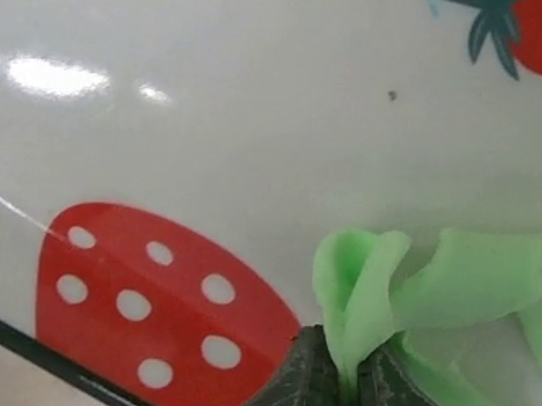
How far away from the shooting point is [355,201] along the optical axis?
5.69 inches

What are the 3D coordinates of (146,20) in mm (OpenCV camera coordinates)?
(-22, -33, 136)

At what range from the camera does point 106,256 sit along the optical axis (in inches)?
6.09

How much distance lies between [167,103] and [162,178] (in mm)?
16

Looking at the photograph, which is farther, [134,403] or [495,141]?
[134,403]

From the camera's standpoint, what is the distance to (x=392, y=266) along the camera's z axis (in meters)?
0.14

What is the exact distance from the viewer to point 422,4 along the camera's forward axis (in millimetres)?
129

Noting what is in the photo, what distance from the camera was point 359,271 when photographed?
13.9 centimetres

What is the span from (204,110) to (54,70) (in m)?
0.03

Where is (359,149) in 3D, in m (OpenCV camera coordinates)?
(0.018, -0.011, 0.140)

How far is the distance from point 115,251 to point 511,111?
0.09m

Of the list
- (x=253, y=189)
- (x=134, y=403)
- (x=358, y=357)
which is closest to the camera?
(x=358, y=357)

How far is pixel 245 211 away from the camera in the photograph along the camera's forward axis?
14.8 centimetres

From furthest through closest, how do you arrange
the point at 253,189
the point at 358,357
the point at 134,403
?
the point at 134,403, the point at 253,189, the point at 358,357

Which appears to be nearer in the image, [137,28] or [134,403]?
[137,28]

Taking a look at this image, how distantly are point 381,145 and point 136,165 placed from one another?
49 millimetres

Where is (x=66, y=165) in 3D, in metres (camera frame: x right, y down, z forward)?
(-0.040, -0.007, 0.148)

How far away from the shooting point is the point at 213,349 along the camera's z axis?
0.16m

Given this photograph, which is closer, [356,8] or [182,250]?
[356,8]

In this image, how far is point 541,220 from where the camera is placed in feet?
0.47

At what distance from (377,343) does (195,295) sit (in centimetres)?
4.5

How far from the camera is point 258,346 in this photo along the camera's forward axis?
0.16 metres

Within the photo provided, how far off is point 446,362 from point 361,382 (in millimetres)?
47
